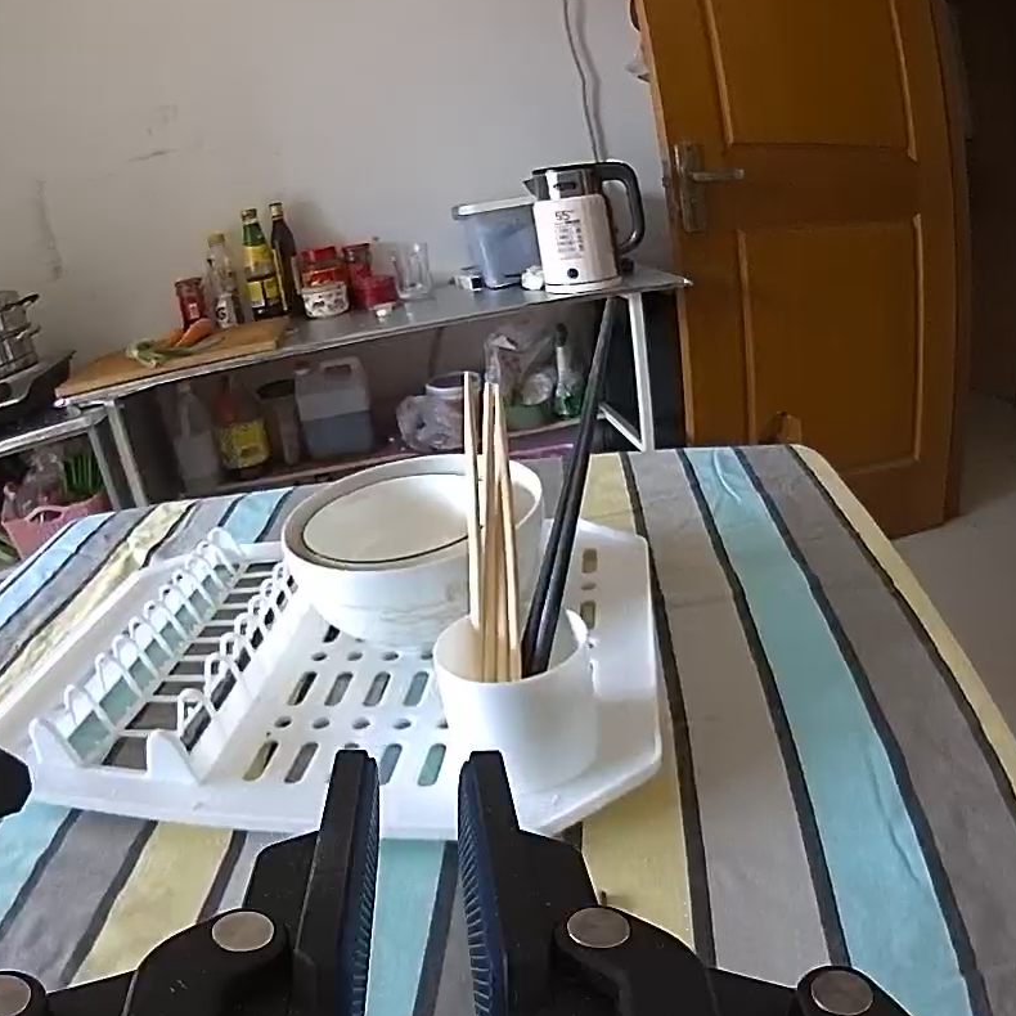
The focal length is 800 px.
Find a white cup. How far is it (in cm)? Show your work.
Position in the image: (534, 722)
Opposite edges: (443, 709), (593, 696)
Size in pixels = sqrt((593 - 443)**2 + (709 - 696)**2) = 151 px
True size ~ 6.4 cm
Depth = focal length * true size / size in pixels = 800 * 6.4 / 151 = 33.9 cm
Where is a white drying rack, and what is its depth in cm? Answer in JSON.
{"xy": [206, 698], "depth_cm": 44.8}
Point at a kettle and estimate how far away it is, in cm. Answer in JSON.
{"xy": [570, 210], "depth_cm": 129.7}
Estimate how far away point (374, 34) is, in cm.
148.9
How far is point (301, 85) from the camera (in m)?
1.534
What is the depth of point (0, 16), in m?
1.356
